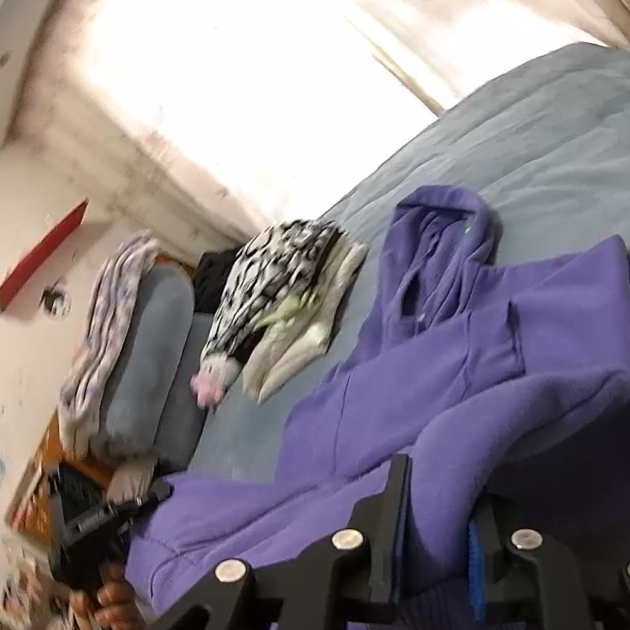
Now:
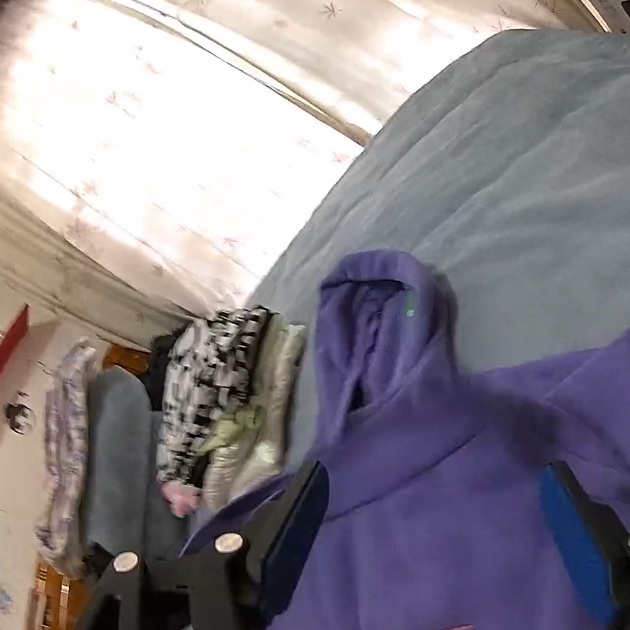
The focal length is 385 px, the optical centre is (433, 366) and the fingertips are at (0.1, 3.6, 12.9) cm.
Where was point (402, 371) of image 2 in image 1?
[455, 266]
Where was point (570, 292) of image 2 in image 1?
[585, 224]
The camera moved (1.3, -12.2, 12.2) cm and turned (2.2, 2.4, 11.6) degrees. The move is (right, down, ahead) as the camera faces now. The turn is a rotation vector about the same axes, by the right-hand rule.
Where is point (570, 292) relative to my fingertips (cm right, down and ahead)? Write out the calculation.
Same point in image 1: (585, 224)
Lens distortion: too large to triangulate
Depth ≈ 29.2 cm
Right of the camera ≈ 11.0 cm
Down from the camera ≈ -5.9 cm
Offset = (right, down, depth) - fingertips = (11.0, -5.9, 29.2) - (0.1, 3.6, 12.9) = (10.9, -9.5, 16.3) cm
Is that point where the fingertips would close? no
